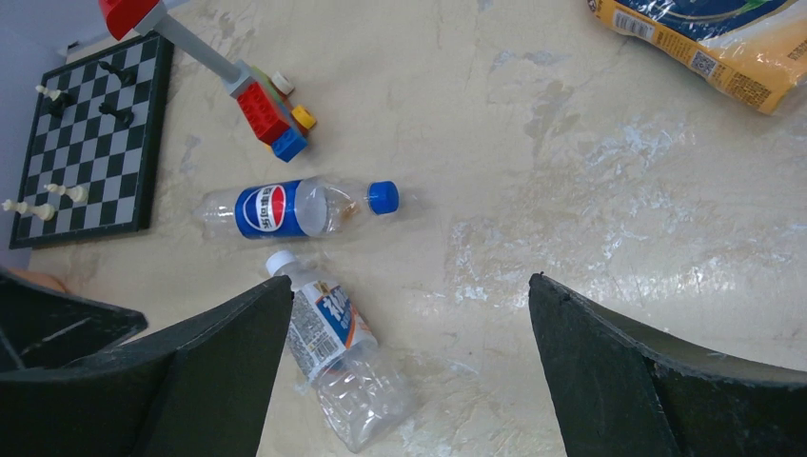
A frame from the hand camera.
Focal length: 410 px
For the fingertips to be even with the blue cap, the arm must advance 20.1 cm.
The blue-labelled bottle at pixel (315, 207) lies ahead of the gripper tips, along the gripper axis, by 20.4 cm.
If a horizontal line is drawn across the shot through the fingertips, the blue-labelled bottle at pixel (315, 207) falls above it.
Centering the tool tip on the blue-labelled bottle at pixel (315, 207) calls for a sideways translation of 8.8 cm left.
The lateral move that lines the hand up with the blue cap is 2.4 cm left.
